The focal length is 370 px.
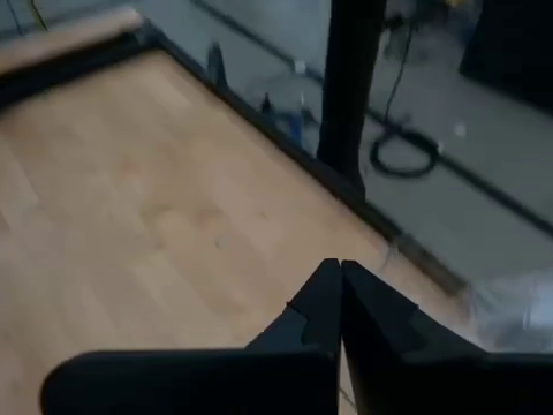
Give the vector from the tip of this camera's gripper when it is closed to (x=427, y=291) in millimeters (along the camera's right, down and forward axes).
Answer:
(153, 76, 302)

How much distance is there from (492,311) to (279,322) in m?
0.403

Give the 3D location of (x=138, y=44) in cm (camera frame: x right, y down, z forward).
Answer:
(-25.2, -30.0, 70.4)

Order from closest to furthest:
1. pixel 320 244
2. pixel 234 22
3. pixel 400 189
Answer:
pixel 320 244 < pixel 400 189 < pixel 234 22

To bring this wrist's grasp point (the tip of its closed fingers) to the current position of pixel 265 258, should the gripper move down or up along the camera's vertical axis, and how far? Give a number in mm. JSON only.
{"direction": "down", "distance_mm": 42}

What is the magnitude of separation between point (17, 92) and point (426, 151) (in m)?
1.479

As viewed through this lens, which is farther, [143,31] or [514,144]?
[514,144]

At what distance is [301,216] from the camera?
48.1cm

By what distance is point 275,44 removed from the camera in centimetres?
226.0

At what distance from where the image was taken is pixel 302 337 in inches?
2.41

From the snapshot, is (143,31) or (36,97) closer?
(36,97)

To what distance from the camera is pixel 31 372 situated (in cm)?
38.1

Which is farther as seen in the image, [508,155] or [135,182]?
[508,155]

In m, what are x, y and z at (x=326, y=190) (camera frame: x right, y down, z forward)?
(0.069, -0.023, 0.504)

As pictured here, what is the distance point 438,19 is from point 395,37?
15.47 inches

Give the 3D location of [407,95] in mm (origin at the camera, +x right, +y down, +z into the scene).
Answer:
(671, -575, 1864)

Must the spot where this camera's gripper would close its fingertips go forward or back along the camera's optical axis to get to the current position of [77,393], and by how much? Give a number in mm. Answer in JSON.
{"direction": "back", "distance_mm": 71}

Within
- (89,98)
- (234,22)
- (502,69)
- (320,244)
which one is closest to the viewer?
(320,244)

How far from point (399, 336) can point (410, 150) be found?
1703 millimetres

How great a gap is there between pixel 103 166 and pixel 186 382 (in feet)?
1.850

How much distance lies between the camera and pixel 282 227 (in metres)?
0.471

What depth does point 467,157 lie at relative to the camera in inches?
62.86

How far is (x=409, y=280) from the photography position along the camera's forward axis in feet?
1.378

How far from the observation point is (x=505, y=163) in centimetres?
156.9

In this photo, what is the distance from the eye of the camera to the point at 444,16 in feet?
7.604

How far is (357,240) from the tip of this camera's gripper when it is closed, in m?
0.359

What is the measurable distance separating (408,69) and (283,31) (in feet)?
2.738
